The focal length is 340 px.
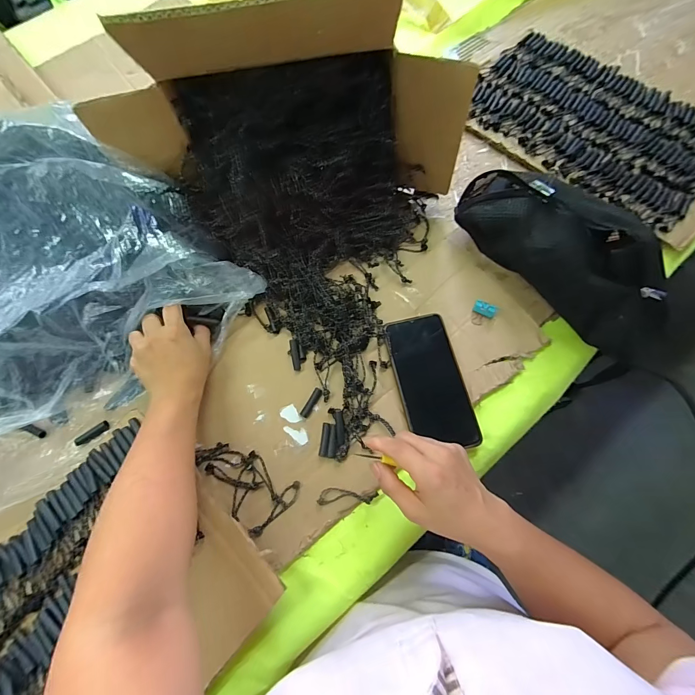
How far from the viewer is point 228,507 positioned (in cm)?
36.9

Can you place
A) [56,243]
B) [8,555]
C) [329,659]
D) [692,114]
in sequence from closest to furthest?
1. [329,659]
2. [8,555]
3. [56,243]
4. [692,114]

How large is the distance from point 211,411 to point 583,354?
1.489 ft

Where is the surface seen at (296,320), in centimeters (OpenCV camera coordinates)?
(-6.4, -3.4, 42.4)

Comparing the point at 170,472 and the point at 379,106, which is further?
the point at 379,106

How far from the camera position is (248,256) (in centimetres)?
42.6

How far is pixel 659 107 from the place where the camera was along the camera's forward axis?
0.521 meters

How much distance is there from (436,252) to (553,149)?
9.72 inches

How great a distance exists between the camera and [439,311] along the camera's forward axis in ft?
1.452

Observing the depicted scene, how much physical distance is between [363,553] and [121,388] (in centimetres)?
33.8

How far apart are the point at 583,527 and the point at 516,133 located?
1120 millimetres

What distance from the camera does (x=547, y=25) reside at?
2.063ft

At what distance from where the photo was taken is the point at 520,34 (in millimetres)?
617

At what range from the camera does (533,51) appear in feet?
1.904

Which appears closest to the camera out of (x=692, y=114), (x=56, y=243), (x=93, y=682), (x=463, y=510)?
(x=93, y=682)

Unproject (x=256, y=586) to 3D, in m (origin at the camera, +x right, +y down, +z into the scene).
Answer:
(-0.084, 0.223, 0.318)

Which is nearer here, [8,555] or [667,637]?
[667,637]

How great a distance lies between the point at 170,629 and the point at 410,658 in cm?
15.9

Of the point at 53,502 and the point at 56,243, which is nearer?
the point at 53,502

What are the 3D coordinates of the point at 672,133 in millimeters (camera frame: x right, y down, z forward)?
(481, -317, 508)

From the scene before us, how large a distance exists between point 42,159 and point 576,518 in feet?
4.770

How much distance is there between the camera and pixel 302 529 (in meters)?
0.363

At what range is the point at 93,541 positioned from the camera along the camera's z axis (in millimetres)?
246
